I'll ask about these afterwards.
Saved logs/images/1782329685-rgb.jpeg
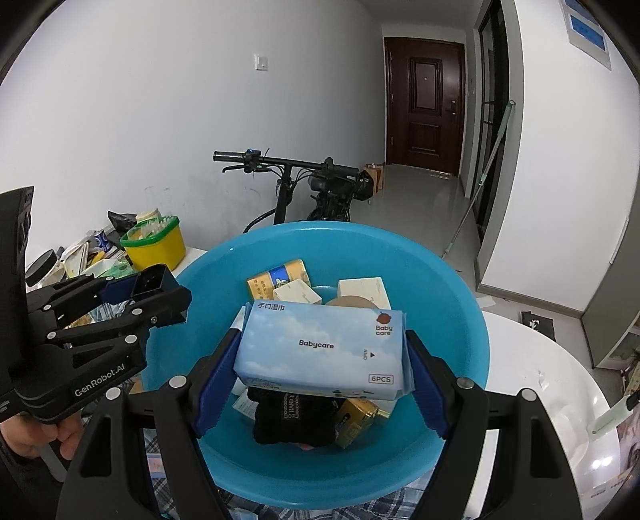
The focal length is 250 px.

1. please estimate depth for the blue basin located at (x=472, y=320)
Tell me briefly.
Looks like 0.196 meters.
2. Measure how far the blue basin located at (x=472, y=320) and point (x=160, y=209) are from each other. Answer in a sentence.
It's about 0.917 meters.
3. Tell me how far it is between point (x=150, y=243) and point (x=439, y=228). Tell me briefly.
Estimated: 2.172 meters.
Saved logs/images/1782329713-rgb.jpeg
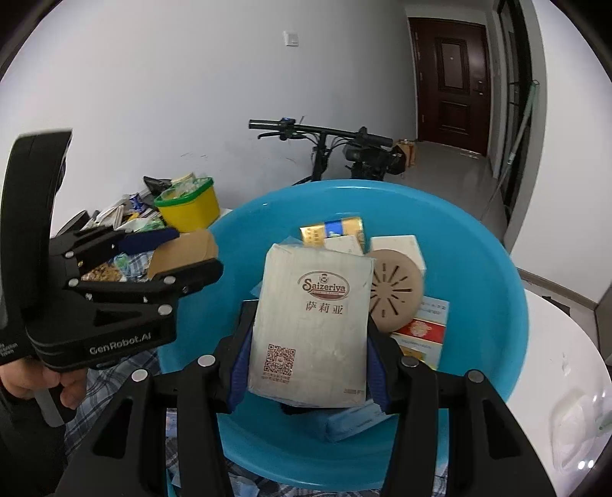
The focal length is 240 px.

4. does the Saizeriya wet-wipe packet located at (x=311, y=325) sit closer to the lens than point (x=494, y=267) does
yes
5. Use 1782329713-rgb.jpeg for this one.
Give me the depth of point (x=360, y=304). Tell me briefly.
Depth: 0.101 meters.
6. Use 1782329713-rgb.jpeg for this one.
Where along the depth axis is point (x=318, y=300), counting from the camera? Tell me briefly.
Maybe 0.103 meters.
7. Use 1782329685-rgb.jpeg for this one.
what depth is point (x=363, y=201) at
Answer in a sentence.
It's roughly 2.520 meters from the lens.
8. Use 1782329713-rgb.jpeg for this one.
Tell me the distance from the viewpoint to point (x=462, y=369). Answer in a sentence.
It's roughly 0.146 meters from the lens.
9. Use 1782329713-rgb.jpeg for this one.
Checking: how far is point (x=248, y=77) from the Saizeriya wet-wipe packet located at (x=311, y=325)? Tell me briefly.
Around 1.052 meters, point to point.
